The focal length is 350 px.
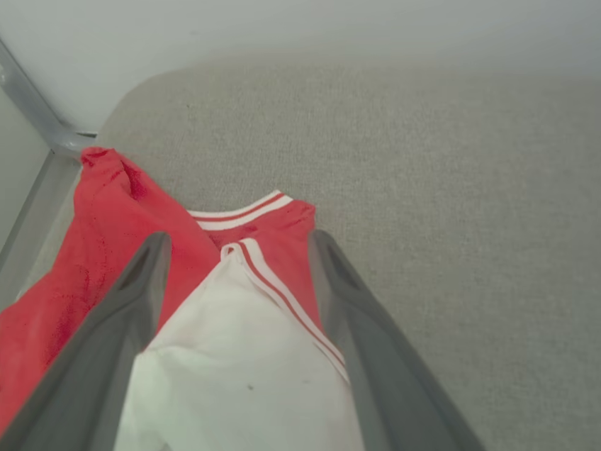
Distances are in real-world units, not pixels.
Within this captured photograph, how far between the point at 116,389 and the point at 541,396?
219mm

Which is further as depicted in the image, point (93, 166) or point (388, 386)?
point (93, 166)

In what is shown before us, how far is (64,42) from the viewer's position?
0.488 m

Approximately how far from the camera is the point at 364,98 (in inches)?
12.48

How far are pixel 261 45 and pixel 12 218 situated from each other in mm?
536

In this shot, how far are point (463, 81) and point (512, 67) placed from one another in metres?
0.218

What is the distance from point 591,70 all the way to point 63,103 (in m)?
0.850

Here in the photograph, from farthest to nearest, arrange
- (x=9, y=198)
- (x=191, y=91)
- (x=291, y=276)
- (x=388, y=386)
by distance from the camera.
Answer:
(x=9, y=198), (x=191, y=91), (x=291, y=276), (x=388, y=386)

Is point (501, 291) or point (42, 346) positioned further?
point (501, 291)

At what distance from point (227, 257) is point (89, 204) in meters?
0.112

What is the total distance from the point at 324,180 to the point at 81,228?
0.173 meters

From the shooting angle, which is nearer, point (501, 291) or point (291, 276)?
point (291, 276)

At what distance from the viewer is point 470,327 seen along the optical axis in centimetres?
21.3

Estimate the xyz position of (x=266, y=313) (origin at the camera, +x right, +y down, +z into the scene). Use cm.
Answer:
(-1.7, 4.2, 16.8)

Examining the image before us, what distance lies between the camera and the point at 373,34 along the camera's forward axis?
1.501 feet

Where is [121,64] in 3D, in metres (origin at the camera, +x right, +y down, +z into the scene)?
(-0.291, -0.264, 0.520)

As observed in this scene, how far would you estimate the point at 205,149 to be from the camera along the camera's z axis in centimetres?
28.3

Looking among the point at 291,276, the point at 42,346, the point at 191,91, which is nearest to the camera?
the point at 42,346

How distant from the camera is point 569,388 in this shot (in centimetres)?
19.9

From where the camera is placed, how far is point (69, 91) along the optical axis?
57.6 cm

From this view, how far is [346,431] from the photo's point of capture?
0.519ft

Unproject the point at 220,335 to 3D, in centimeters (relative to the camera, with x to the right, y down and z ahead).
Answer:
(-3.7, 5.0, 15.6)

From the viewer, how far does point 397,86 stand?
32.7 cm
